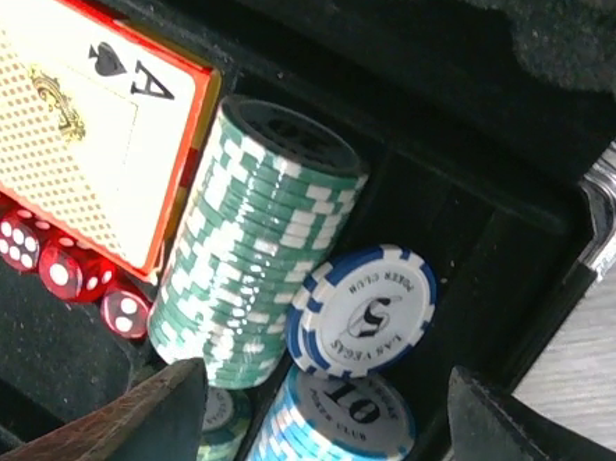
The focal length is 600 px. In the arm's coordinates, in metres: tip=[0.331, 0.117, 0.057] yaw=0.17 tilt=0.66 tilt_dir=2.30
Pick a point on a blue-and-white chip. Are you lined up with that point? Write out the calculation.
Blue-and-white chip: pixel (361, 311)
Spot straight below the gripper: (342, 357)
Gap right in the picture ≈ 0.004 m
Gap up in the picture ≈ 0.012 m
Picture right, in the arm's axes = (cos(yaw), sin(yaw)) = (cos(0.17), sin(0.17)) = (0.986, 0.169)
Picture up, in the arm's axes = (-sin(yaw), cos(yaw)) = (-0.169, 0.986)
Move = gap right · picture right + gap up · picture up = 0.004 · (0.986, 0.169) + 0.012 · (-0.169, 0.986) = (0.002, 0.013) m
Target = tip + move = (0.331, 0.117) + (0.002, 0.013) = (0.333, 0.130) m
Distance to move = √(0.002² + 0.013²) = 0.013 m
Lined up (within 0.02 m)? 0.013 < 0.02, so yes
